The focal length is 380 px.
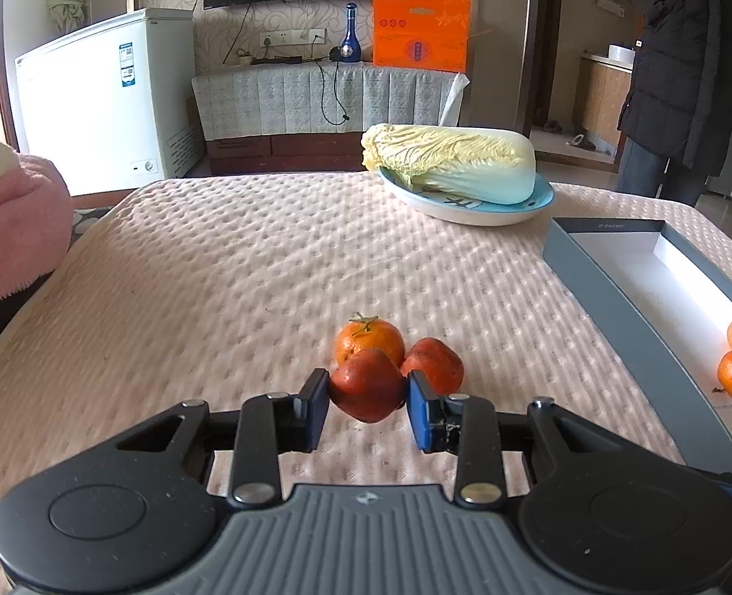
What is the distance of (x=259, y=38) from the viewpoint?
1.653 m

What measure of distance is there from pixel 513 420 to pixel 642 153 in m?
1.384

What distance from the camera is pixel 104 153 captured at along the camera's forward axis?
4.494 ft

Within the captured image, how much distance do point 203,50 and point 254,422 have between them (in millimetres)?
2249

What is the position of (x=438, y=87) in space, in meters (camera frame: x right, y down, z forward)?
(0.313, -0.911, 1.467)

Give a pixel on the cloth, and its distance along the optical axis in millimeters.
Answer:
(327, 95), 1503 millimeters

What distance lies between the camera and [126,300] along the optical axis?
27.0cm

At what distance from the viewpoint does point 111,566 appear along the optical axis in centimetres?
3.7

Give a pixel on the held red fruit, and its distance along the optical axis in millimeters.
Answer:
[367,391], 135 millimeters

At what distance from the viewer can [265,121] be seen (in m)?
1.575

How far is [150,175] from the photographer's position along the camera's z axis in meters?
1.476

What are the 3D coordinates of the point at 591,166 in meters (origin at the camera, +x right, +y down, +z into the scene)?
(1.607, -0.925, 2.271)

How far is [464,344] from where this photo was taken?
0.250 metres

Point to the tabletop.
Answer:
[216, 286]

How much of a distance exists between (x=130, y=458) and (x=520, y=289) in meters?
0.295

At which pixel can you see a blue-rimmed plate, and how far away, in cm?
(534, 209), 35.2 cm

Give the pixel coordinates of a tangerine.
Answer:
[357, 340]

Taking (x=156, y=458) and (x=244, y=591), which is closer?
(x=244, y=591)

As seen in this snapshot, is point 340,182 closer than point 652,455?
No

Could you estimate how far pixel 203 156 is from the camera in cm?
189.9

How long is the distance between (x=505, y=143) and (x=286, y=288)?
0.275 metres

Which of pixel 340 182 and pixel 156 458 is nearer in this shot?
pixel 156 458

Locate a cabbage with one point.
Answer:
(452, 165)
